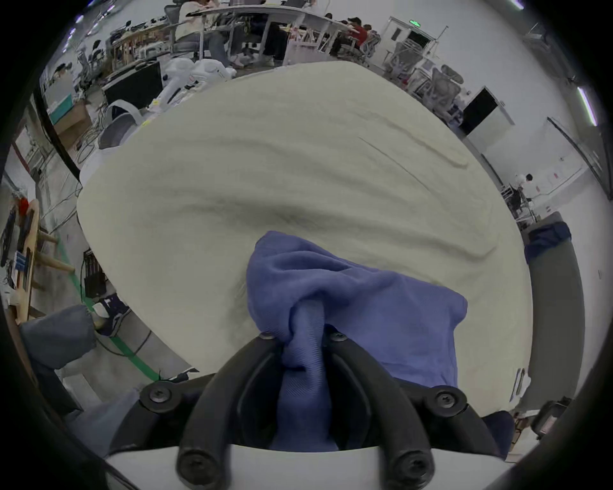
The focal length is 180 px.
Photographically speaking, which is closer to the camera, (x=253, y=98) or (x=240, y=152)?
(x=240, y=152)

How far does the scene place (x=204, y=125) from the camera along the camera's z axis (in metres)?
0.22

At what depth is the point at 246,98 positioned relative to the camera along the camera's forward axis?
266 millimetres

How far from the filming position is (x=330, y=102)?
33.6 cm

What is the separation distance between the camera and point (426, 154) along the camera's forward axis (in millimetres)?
386

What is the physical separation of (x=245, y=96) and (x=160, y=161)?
0.711 ft

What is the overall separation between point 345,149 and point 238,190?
0.19 m

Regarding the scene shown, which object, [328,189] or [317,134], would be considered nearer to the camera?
[328,189]

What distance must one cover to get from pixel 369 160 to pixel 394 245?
156 millimetres

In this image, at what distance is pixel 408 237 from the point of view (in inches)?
9.54

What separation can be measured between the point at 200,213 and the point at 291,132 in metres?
0.19

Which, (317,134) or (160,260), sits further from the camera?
(317,134)

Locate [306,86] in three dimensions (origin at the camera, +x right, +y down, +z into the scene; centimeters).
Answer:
(0.1, -41.0, 34.9)

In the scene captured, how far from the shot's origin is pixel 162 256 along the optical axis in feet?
0.54

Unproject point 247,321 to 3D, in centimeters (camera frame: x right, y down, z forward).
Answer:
(-6.0, 7.6, 16.8)

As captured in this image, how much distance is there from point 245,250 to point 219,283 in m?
0.04

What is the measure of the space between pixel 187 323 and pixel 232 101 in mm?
370

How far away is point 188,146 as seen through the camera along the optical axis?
19.7cm

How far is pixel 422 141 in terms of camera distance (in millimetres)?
422

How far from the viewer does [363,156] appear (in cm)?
28.0

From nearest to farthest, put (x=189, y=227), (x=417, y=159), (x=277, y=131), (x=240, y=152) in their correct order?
(x=189, y=227), (x=240, y=152), (x=277, y=131), (x=417, y=159)

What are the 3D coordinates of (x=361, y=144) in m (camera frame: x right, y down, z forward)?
(0.103, -0.190, 0.295)

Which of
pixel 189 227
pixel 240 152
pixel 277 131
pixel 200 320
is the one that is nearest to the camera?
pixel 200 320
